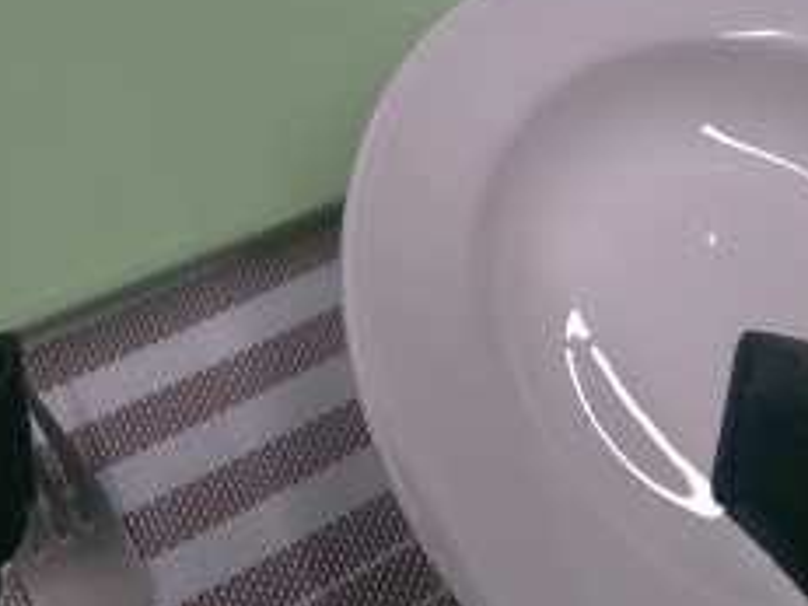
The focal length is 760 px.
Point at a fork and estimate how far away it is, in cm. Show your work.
Pixel: (89, 579)
Endpoints: (30, 598), (131, 542)
Size in pixels = √((131 − 30)² + (598 − 542)²) = 115 px
Real size ≈ 2.3 cm
Distance = focal length × real size / size in pixels = 760 × 2.3 / 115 = 15.2 cm
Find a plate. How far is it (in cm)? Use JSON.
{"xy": [701, 211], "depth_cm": 20.4}
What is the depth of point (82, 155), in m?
0.199
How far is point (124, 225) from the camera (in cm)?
19.2
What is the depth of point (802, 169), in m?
0.210
